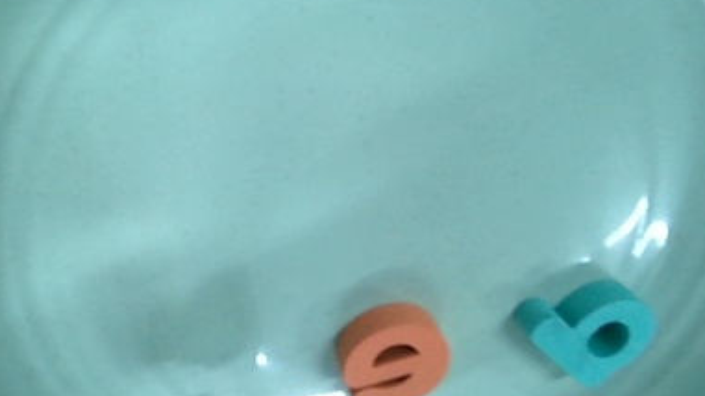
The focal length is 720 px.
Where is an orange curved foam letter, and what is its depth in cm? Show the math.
Location: (393, 352)
Edge pixels: (343, 376), (442, 334)
Size in pixels = √((442 − 343)² + (376 − 334)²) = 108 px
Physical size ≈ 2.4 cm
Depth = focal length × physical size / size in pixels = 720 × 2.4 / 108 = 16.0 cm
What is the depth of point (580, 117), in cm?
14.5
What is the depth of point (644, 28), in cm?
13.7
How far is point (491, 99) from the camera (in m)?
0.141
